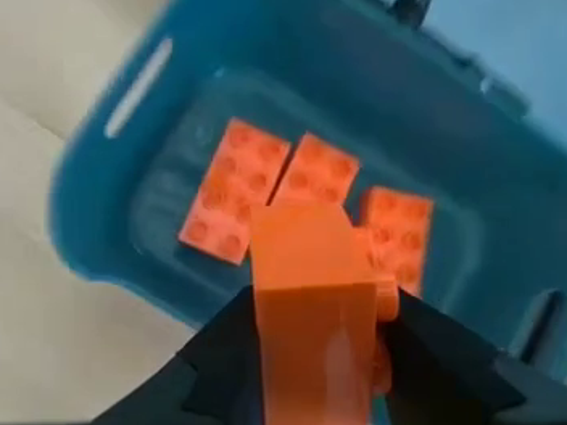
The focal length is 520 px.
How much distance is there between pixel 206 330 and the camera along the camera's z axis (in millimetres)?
80

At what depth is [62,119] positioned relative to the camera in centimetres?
26.5

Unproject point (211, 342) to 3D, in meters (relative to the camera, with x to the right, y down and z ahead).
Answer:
(-0.011, 0.019, 0.076)

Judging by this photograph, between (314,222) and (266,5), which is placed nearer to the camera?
(314,222)

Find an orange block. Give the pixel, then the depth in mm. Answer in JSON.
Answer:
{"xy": [311, 322], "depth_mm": 86}

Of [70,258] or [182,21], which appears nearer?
[70,258]

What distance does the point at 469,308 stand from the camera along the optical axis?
28.7 cm

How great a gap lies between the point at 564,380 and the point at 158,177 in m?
0.21

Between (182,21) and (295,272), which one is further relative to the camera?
(182,21)

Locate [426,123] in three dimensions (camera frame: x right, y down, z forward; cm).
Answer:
(7.0, -4.4, 26.0)

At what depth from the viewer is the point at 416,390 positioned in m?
0.08

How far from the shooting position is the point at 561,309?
23.9cm

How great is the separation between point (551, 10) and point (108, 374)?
0.34m

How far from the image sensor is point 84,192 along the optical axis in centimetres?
20.8

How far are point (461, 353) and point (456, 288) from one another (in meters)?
0.23

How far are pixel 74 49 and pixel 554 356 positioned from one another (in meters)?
0.28

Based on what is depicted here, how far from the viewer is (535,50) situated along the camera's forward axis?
1.086 ft

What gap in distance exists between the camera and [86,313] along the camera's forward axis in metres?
0.26
